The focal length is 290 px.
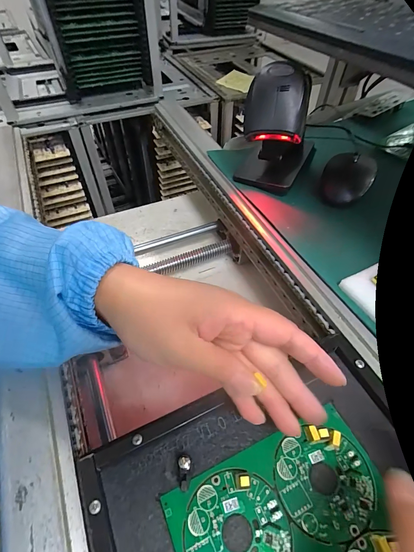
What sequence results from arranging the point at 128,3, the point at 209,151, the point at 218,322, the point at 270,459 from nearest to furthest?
1. the point at 218,322
2. the point at 270,459
3. the point at 209,151
4. the point at 128,3

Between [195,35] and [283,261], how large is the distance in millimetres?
971

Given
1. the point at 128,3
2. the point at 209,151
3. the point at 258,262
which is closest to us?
the point at 258,262

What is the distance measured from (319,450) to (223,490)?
2.97 inches

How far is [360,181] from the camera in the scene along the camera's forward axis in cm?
38.0

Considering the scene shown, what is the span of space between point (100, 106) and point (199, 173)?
0.34 meters

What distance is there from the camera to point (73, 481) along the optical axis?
0.20m

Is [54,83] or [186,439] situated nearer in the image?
[186,439]

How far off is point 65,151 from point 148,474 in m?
0.63

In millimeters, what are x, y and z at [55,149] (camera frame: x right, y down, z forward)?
(-319, -267, 620)

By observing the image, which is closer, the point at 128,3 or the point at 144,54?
the point at 128,3

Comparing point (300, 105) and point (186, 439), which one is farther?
point (300, 105)

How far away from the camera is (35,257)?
0.21 metres

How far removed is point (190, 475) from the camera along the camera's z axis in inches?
8.13

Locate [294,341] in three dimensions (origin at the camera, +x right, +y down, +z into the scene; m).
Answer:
(0.056, 0.042, 0.187)

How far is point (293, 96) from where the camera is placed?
1.025 ft

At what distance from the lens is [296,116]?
31.8 centimetres

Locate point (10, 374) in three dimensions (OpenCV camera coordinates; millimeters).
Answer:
(-158, 79, 236)

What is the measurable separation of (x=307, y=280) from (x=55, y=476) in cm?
27.0

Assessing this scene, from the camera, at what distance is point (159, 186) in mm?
782

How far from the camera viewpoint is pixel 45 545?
0.577ft

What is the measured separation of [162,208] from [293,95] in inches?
11.87

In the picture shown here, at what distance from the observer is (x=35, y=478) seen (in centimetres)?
19.6
